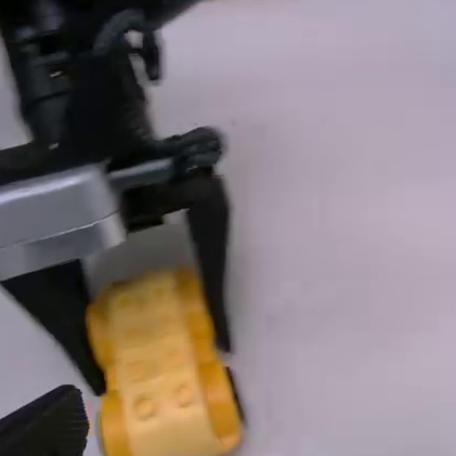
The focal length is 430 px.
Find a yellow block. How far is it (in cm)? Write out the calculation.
Location: (169, 416)
Opposite edges: (108, 391), (216, 357)
Apparent size = sqrt((216 - 108)**2 + (391 - 357)**2) = 113 px
Physical size ~ 4.9 cm
Distance = focal length * physical size / apparent size = 430 * 4.9 / 113 = 18.6 cm
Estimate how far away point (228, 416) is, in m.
0.18
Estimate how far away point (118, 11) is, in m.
0.17
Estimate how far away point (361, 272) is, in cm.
25.8
